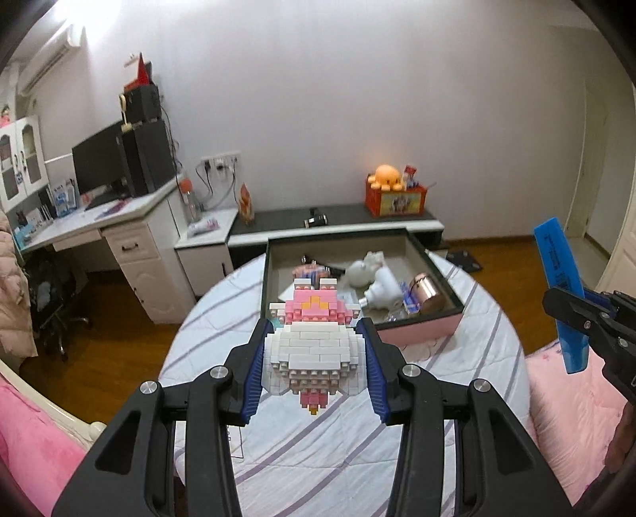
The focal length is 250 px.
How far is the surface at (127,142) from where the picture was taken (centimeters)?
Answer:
Approximately 82.4 centimeters
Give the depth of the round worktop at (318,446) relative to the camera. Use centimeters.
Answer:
Approximately 20.9 centimeters
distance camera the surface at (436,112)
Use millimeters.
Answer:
Approximately 1176 millimeters
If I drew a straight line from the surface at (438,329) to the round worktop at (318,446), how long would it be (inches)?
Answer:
Approximately 8.6 inches
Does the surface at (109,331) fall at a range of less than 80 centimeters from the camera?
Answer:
No
